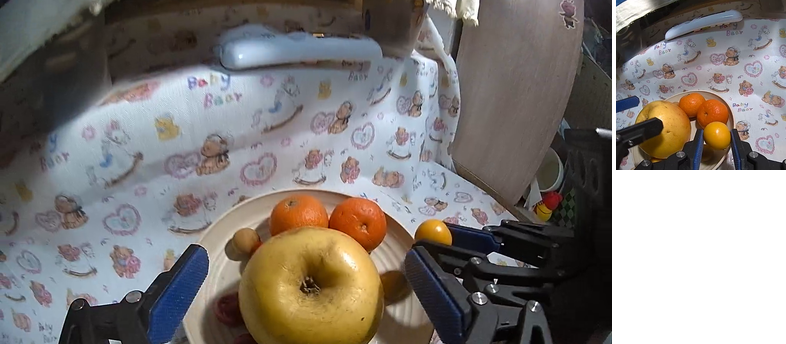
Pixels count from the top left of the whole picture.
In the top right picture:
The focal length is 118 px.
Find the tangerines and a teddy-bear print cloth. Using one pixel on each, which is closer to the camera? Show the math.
Tangerines: pixel (712, 112), depth ≈ 16.6 cm
Teddy-bear print cloth: pixel (784, 87), depth ≈ 19.8 cm
Compare the depths: 16.6 < 19.8
Closer: tangerines
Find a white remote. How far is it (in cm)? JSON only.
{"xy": [704, 23], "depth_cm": 15.3}
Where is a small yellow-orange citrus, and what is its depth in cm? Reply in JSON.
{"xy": [717, 135], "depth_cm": 10.5}
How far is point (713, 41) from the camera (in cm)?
18.2
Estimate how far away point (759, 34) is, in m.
0.167
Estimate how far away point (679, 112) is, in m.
0.154
